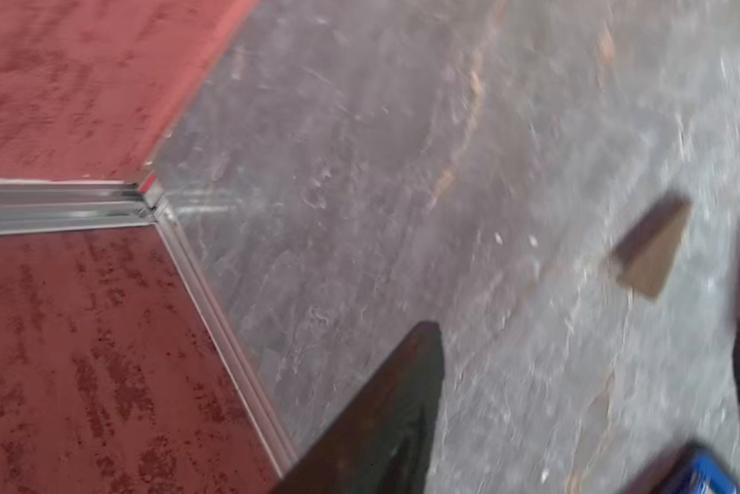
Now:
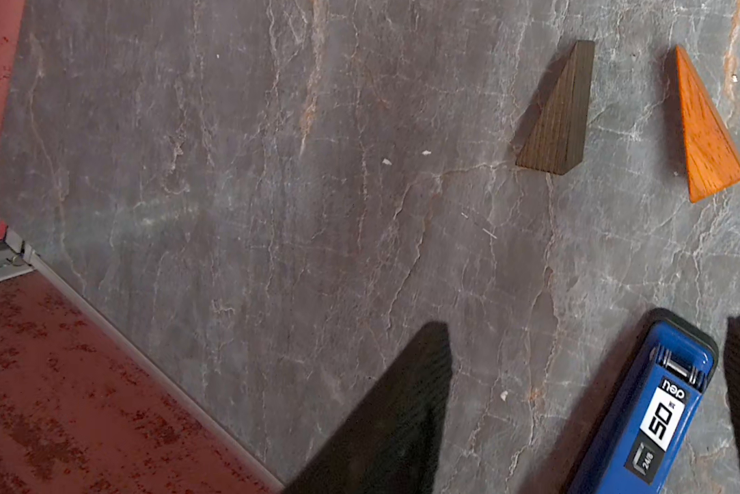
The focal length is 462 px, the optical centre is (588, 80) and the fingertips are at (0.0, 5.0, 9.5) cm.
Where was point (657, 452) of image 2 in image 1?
out of view
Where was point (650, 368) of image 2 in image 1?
[691, 489]
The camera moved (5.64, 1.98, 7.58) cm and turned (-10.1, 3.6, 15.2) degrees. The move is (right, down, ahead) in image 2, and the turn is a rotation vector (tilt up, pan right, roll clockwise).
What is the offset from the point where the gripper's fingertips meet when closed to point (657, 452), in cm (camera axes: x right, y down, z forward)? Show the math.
Match in image 1: out of view, so can't triangulate
Estimated depth ≈ 19.6 cm
Right of the camera ≈ 3.0 cm
Down from the camera ≈ 14.8 cm
From the fingertips = (right, down, depth) - fingertips = (3.0, 14.8, 19.6) - (0.0, 5.0, 9.5) = (3.0, 9.8, 10.1) cm
If I closed now, would that point be between the fingertips? no
